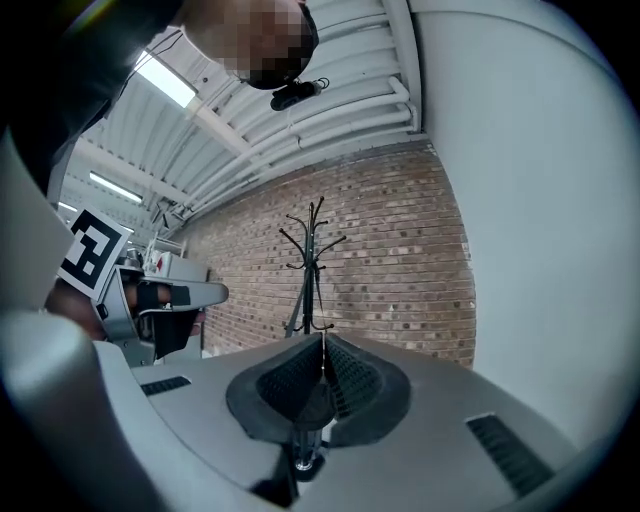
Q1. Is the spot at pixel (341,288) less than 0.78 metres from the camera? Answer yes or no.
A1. No

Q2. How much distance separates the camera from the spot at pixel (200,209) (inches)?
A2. Approximately 85.6 inches

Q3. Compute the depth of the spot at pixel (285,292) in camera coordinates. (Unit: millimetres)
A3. Approximately 1194 millimetres

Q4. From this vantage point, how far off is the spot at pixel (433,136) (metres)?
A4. Approximately 0.929 metres

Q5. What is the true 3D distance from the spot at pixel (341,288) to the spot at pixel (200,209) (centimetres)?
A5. Approximately 275.9 centimetres

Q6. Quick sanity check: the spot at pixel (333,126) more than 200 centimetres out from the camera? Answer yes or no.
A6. No

